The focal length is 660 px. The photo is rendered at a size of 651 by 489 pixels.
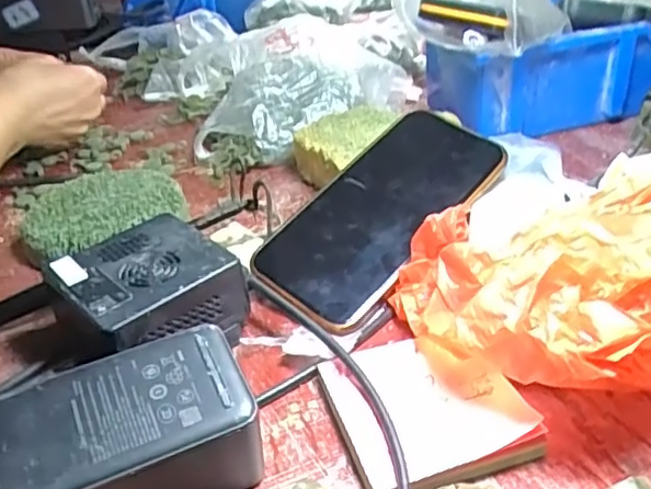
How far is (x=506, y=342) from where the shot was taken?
10.49 inches

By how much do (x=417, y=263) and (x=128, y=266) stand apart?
15.1cm

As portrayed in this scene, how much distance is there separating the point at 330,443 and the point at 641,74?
411 millimetres

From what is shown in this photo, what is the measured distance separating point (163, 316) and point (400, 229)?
145mm

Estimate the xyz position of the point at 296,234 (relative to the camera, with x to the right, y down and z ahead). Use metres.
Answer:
(-0.017, -0.006, 0.394)

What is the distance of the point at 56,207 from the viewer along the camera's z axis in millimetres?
440

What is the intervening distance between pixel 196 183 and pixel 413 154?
190 mm

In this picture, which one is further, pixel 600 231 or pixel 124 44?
pixel 124 44

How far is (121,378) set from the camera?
0.257m

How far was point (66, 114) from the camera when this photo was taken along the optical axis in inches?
20.70

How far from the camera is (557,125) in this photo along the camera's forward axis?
0.541 meters

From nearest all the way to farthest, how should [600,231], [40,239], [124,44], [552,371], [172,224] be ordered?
[552,371] → [600,231] → [172,224] → [40,239] → [124,44]

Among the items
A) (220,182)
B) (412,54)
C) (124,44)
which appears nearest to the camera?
(220,182)

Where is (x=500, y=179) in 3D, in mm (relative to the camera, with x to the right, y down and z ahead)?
(110, -41, 420)

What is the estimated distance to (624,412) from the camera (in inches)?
11.55

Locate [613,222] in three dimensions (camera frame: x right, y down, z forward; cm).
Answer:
(13.2, -1.0, 30.6)

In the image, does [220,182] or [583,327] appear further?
[220,182]

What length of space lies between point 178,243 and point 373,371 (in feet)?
0.397

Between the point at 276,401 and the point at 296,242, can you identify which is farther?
the point at 296,242

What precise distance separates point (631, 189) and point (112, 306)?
25.5cm

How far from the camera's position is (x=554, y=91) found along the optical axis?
52.3 cm

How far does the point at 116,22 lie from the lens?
0.845 m

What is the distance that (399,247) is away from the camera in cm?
37.3
